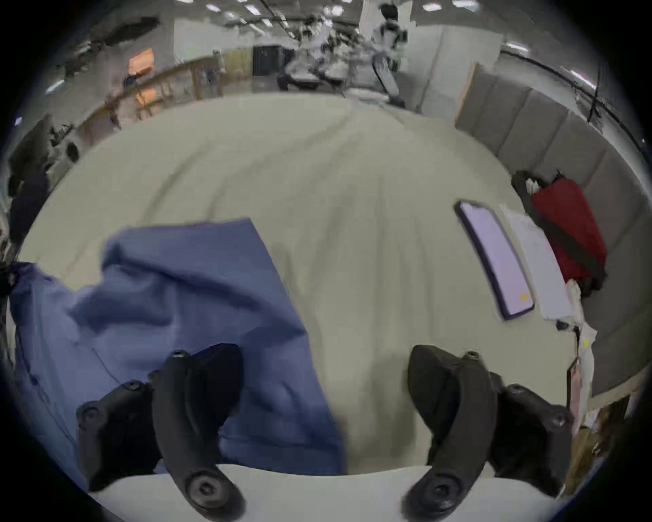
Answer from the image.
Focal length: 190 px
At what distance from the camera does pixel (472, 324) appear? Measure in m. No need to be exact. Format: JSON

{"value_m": 0.12}

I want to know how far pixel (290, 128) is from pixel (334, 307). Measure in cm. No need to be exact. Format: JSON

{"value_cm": 30}

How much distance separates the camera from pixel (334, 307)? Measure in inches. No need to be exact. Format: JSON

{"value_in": 5}

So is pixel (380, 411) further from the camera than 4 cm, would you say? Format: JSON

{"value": true}

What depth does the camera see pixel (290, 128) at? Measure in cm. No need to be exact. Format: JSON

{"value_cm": 27}

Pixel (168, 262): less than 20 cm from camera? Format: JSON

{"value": true}

